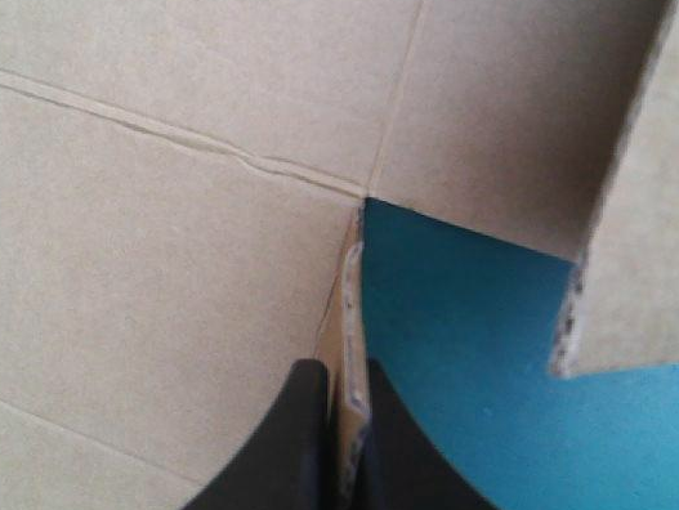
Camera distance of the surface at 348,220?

16.2 centimeters.

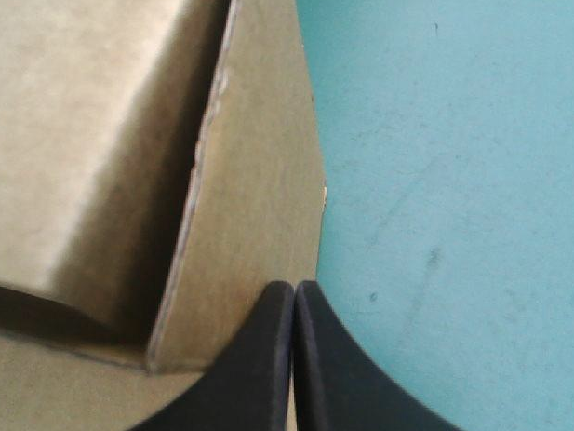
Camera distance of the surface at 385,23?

28.8 centimeters.

